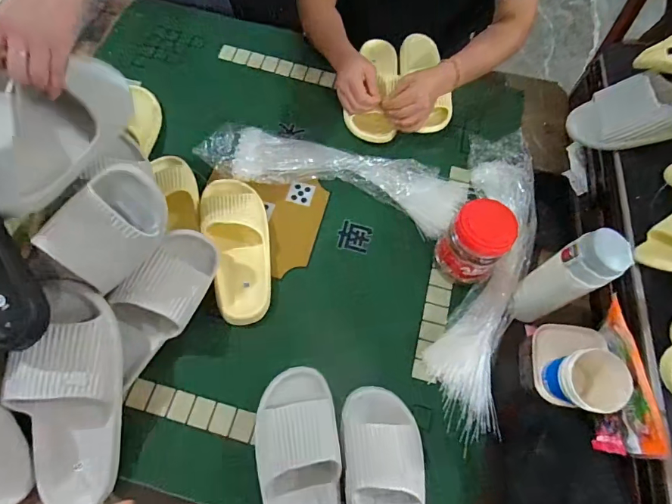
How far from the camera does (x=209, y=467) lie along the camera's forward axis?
0.587 m

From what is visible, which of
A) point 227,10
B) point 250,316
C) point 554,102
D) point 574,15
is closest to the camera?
point 250,316

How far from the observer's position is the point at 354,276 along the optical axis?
0.714 m

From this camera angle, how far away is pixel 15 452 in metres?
0.520

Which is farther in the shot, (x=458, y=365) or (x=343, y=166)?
(x=343, y=166)

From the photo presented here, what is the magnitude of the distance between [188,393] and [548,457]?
0.504m

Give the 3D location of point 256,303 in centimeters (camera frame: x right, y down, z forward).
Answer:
(-12.6, 8.2, 67.1)

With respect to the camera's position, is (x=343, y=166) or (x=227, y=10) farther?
(x=227, y=10)

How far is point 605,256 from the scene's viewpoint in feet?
1.639

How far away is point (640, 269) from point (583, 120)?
287 millimetres

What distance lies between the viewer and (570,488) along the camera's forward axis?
0.546 meters

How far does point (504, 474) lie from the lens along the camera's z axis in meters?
0.581

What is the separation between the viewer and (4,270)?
47.4 centimetres

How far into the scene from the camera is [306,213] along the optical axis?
2.484 ft

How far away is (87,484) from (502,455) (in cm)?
55.1

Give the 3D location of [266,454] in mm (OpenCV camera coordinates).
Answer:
(-93, 271, 569)

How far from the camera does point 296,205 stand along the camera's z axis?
2.496 feet

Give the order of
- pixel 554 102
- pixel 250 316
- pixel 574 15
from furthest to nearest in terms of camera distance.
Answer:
pixel 574 15
pixel 554 102
pixel 250 316

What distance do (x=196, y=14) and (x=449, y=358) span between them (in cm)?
86.8

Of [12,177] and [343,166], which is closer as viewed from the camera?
[12,177]

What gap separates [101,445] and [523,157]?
0.801 meters

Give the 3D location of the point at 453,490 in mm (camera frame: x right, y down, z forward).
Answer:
(164, 332, 590)

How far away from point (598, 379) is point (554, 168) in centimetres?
47.0
